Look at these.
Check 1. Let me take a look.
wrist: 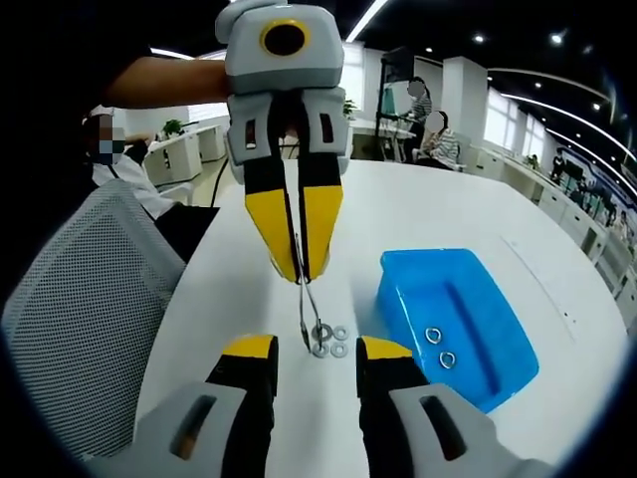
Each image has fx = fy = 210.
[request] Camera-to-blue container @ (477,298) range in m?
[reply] 0.179
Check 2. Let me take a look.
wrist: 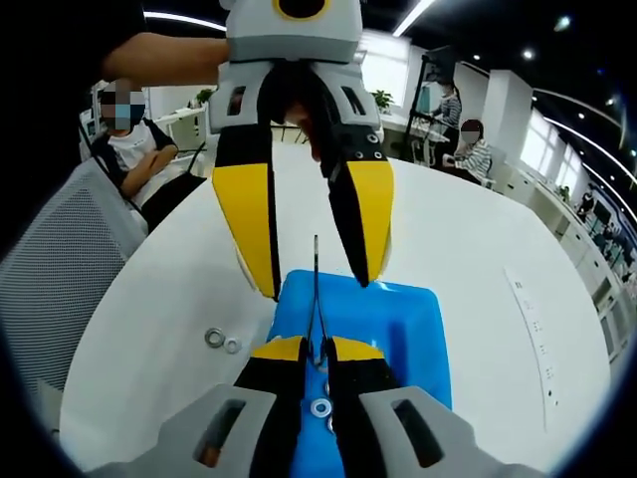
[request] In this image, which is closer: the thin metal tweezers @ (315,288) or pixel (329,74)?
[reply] pixel (329,74)
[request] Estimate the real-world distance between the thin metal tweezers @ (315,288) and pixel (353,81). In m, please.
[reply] 0.143
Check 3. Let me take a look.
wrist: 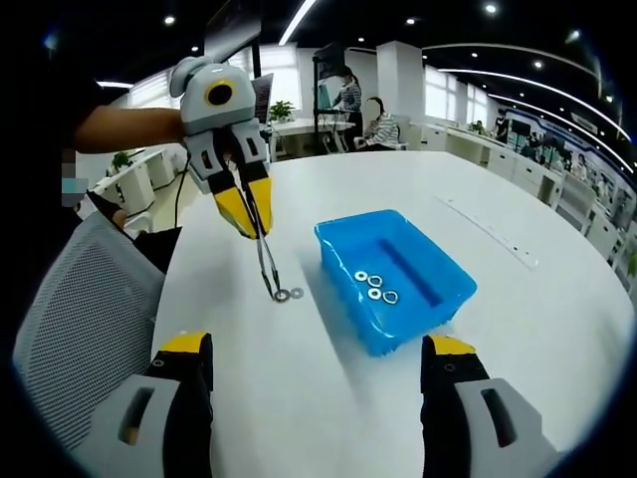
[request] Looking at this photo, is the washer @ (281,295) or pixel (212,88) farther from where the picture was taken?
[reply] washer @ (281,295)
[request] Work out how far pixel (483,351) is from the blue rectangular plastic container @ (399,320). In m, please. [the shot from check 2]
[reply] 0.119
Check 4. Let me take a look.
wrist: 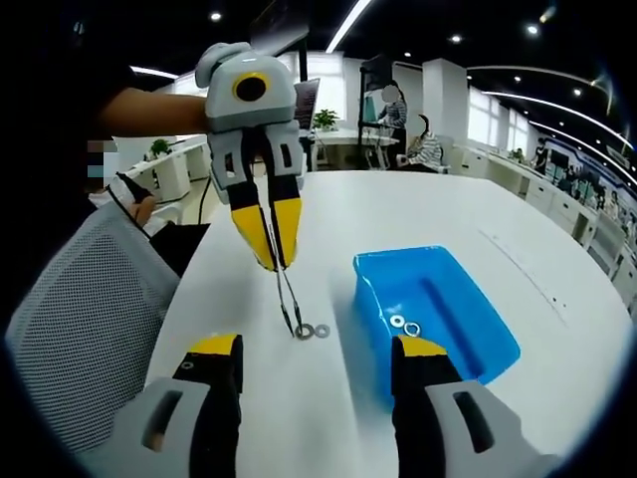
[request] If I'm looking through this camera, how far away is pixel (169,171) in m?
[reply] 2.511
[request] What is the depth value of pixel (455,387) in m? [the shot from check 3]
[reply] 0.051
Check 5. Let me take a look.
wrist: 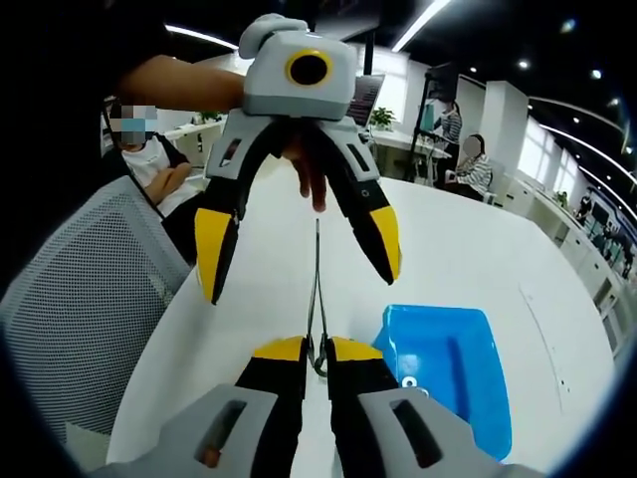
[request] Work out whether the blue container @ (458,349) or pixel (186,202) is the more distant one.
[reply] pixel (186,202)
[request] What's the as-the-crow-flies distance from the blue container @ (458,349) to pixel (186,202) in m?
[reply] 0.883
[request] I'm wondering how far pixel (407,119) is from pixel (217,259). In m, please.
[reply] 4.312
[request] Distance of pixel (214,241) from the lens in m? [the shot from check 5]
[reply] 0.099
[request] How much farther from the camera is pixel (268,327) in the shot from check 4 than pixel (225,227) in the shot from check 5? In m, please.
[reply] 0.101
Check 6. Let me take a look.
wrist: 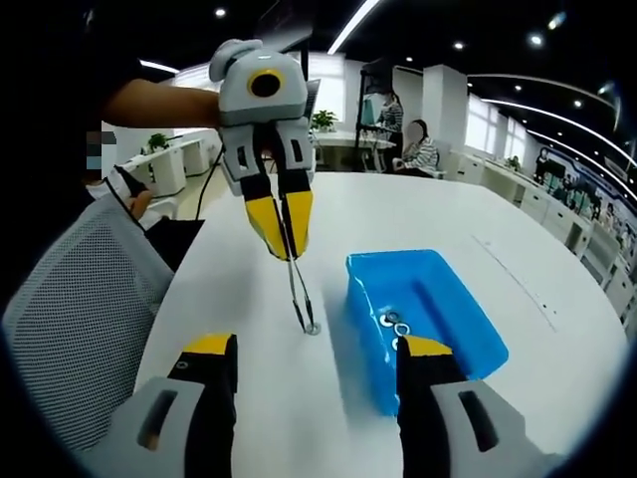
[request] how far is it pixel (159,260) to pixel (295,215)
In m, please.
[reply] 0.238
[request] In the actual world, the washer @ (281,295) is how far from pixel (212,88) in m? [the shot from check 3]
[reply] 0.231
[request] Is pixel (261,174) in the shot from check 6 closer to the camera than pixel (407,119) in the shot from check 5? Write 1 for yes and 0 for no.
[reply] 1
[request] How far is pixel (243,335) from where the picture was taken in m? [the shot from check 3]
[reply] 0.194
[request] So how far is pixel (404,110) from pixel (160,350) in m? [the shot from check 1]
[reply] 2.119
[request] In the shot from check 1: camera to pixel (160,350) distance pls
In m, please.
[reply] 0.145
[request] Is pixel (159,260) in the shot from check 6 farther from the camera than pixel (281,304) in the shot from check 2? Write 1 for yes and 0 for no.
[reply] 1
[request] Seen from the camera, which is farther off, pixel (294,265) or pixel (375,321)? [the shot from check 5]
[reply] pixel (294,265)
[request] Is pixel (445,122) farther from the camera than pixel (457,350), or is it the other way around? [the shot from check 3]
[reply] pixel (445,122)
